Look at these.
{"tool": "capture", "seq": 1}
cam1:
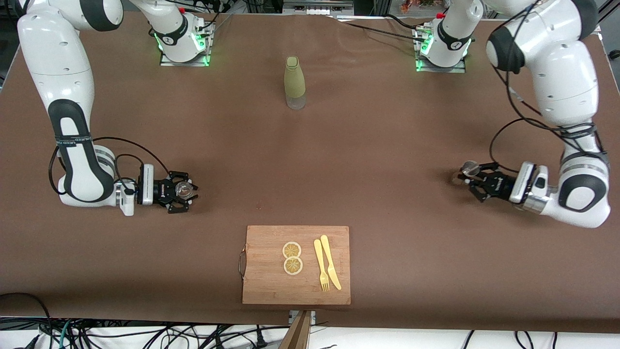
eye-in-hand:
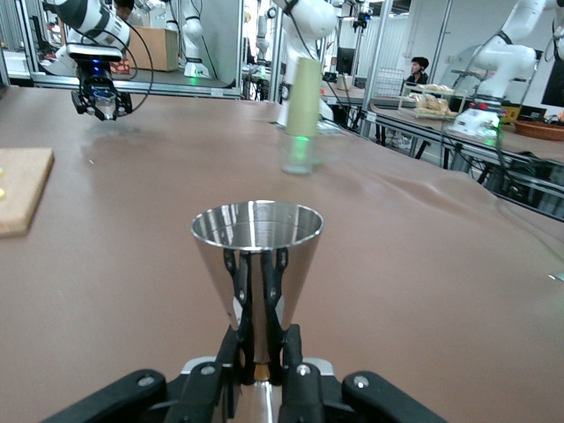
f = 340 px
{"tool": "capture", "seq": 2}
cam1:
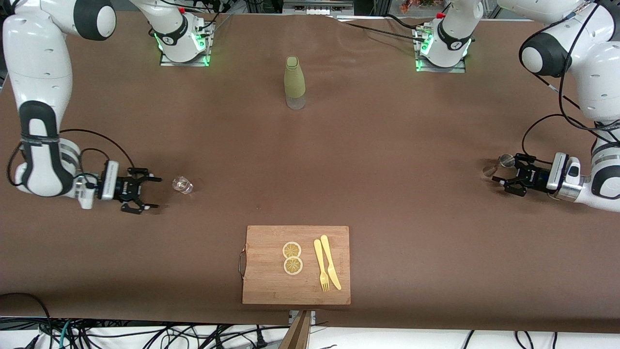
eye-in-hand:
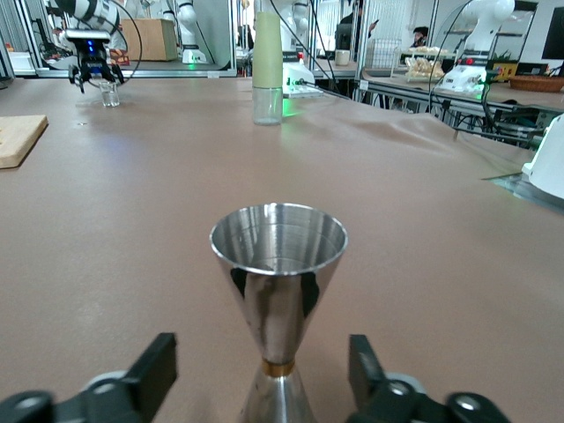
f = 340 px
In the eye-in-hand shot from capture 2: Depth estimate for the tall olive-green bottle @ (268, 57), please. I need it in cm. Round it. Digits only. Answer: 77
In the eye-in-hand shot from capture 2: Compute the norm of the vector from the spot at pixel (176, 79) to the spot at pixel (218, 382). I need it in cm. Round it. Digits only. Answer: 186
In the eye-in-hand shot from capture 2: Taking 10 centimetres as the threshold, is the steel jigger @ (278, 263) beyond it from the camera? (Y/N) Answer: Y.
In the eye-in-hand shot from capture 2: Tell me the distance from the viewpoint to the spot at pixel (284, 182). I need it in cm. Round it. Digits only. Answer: 48
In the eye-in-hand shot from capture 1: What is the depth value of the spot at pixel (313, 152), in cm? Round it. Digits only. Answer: 76
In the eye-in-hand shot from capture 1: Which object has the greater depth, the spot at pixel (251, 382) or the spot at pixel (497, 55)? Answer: spot at pixel (497, 55)
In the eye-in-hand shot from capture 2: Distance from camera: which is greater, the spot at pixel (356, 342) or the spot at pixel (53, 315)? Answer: spot at pixel (53, 315)
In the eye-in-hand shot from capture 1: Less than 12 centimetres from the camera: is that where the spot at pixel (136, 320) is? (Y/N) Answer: N.
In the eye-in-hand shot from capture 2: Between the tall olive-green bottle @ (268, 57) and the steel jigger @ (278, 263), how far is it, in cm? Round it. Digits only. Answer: 71
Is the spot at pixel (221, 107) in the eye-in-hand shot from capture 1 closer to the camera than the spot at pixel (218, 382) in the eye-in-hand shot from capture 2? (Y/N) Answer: N.
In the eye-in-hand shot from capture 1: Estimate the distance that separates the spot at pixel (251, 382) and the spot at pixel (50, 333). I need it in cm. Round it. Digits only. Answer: 24
